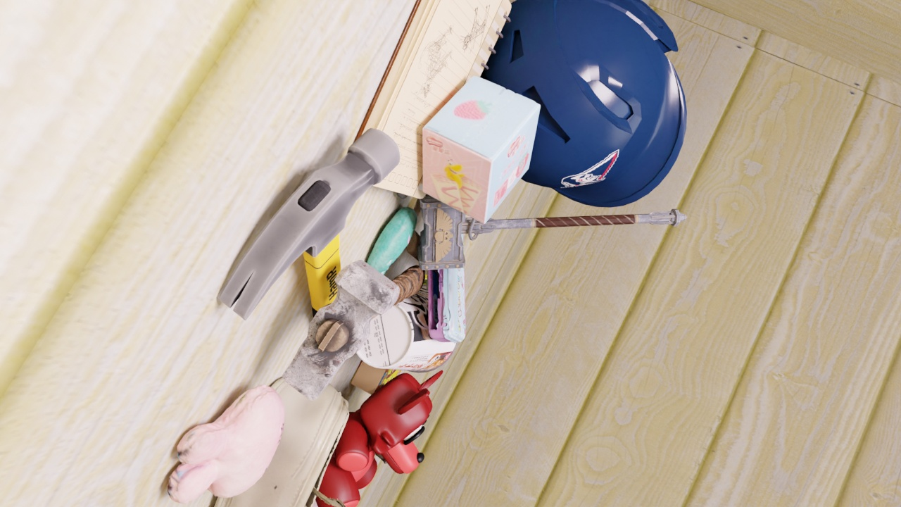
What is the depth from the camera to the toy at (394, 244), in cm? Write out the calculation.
Edges: (413, 209), (374, 268)
Physical span across the line of sight ≈ 8.4 cm
Span in the image = √((413 - 374)² + (268 - 209)²) = 71 px
Focal length ≈ 650 px
Distance = focal length · physical span / span in the image = 650 · 8.4 / 71 = 76.9 cm
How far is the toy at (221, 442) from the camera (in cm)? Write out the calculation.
Edges: (167, 492), (284, 412)
Physical span across the line of sight ≈ 12.0 cm
Span in the image = √((284 - 167)² + (492 - 412)²) = 142 px
Distance = focal length · physical span / span in the image = 650 · 12.0 / 142 = 54.9 cm
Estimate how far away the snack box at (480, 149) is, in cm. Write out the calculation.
Edges: (505, 88), (445, 204)
Physical span across the line of sight ≈ 13.0 cm
Span in the image = √((505 - 445)² + (204 - 88)²) = 131 px
Distance = focal length · physical span / span in the image = 650 · 13.0 / 131 = 64.5 cm
